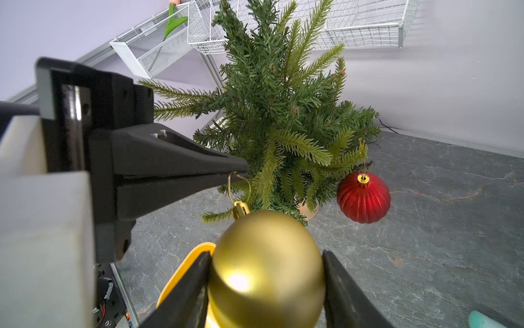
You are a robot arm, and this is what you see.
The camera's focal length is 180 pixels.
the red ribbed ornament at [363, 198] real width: 2 inches
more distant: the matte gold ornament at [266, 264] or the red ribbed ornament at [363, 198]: the red ribbed ornament
